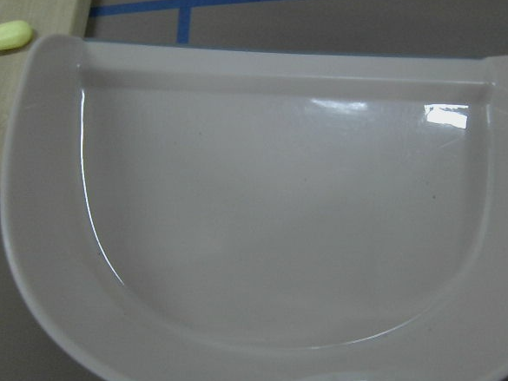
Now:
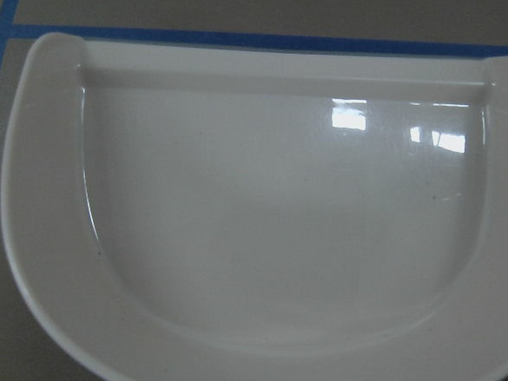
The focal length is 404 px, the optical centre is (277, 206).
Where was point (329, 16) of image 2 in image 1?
out of view
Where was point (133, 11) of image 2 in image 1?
out of view
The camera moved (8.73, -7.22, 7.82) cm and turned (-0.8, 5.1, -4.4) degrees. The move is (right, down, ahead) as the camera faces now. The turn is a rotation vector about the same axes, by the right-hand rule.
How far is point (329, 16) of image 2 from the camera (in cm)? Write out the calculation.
In image 1: out of view, so can't triangulate
Depth by eye ≈ 24.7 cm
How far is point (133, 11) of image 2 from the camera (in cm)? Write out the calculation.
In image 1: out of view, so can't triangulate
Depth by eye ≈ 24.9 cm
